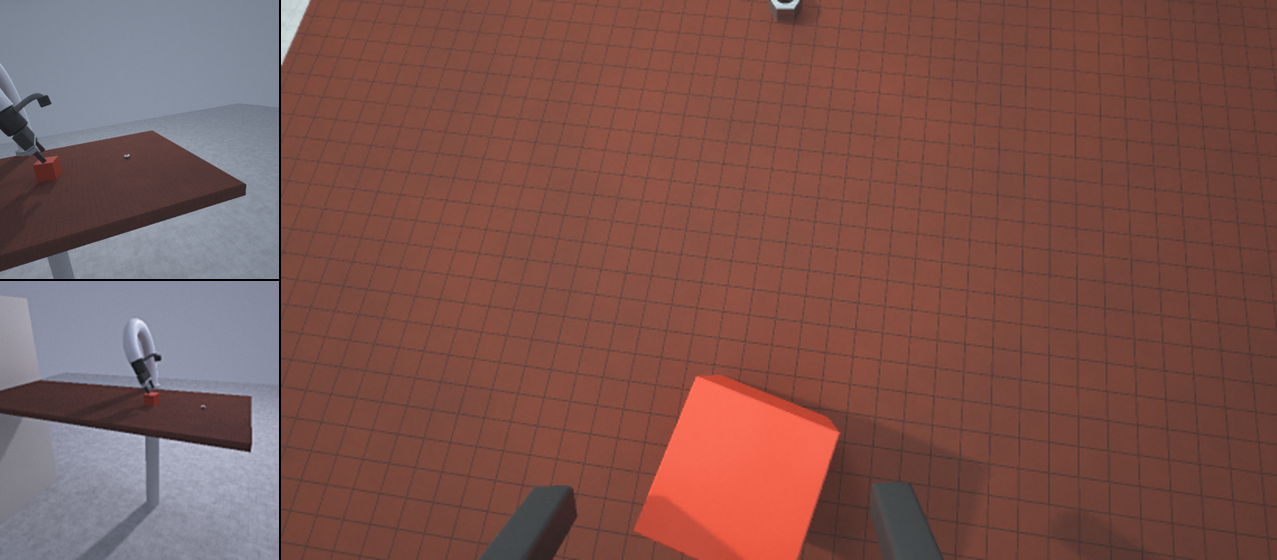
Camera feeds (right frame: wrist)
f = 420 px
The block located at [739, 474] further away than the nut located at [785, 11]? no
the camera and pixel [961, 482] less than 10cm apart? no
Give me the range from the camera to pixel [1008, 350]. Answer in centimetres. 18.8cm
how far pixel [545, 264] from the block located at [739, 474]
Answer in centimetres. 14.0cm
